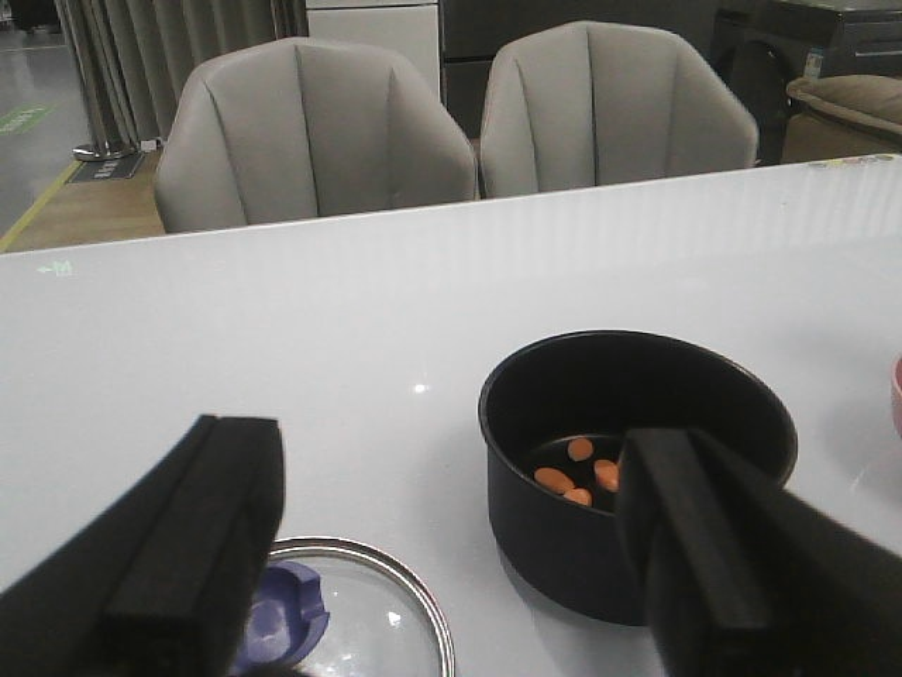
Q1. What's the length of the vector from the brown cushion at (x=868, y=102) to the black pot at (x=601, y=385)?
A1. ~160.7 centimeters.

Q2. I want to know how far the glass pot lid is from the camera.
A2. ~32.3 centimeters.

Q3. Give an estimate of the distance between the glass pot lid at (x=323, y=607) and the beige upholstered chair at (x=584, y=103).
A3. ~106.9 centimeters.

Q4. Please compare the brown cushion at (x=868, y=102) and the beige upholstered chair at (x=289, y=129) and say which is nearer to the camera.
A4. The beige upholstered chair.

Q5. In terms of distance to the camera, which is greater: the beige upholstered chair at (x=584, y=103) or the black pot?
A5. The beige upholstered chair.

